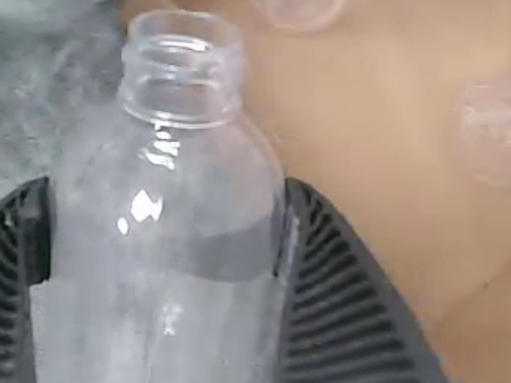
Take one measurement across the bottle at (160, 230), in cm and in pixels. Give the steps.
Physical size: about 4.3 cm
Endpoints: (57, 228), (279, 233)
Size in pixels = sqrt((279 - 57)^2 + (233 - 228)^2) = 222 px
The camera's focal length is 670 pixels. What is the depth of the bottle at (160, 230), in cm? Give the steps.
Depth = focal length * physical size / size in pixels = 670 * 4.3 / 222 = 13.0 cm
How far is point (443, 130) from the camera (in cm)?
25.0
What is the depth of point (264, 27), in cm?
24.3
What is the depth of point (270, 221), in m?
0.13
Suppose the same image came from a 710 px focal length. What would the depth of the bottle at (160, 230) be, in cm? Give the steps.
Depth = focal length * physical size / size in pixels = 710 * 4.3 / 222 = 13.8 cm
